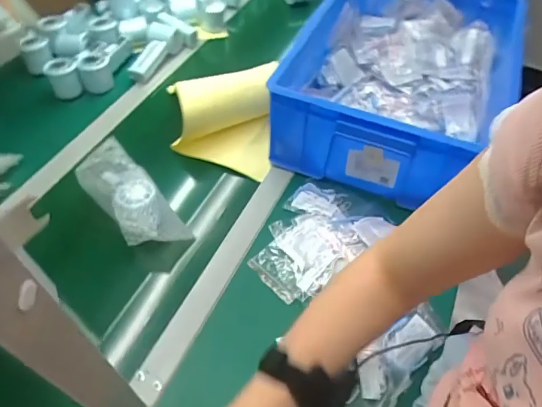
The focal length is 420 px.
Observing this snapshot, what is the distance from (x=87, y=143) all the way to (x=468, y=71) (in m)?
0.801

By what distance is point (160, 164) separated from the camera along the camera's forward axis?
112.5 cm

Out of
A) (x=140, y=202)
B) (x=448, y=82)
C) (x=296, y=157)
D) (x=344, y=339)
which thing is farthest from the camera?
(x=448, y=82)

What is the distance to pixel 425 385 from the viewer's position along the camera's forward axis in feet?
1.506

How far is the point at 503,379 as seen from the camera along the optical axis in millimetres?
227

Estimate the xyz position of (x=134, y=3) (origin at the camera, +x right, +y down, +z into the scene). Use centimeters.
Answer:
(-31.4, -46.0, 97.8)

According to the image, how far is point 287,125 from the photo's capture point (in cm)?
65.1

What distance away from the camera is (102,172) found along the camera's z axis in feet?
2.143

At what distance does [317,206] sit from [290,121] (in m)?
0.139

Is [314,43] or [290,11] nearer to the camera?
[314,43]

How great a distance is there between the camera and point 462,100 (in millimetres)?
754

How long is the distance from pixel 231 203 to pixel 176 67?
407mm

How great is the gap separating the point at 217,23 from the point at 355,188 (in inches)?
21.37

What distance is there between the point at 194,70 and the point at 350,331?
81.0 cm

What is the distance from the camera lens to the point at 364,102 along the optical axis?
2.654ft

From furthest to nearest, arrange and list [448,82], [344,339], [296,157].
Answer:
[448,82] > [296,157] > [344,339]

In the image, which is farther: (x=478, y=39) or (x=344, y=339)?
(x=478, y=39)

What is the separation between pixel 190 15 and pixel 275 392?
0.874 meters

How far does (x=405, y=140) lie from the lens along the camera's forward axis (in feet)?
1.884

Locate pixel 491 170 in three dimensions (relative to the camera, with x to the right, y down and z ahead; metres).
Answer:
(0.131, -0.019, 0.251)

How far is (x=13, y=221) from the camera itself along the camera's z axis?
21.6cm

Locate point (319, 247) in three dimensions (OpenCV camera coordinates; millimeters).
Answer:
(70, 64, 613)

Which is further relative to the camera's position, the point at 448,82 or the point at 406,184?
the point at 448,82
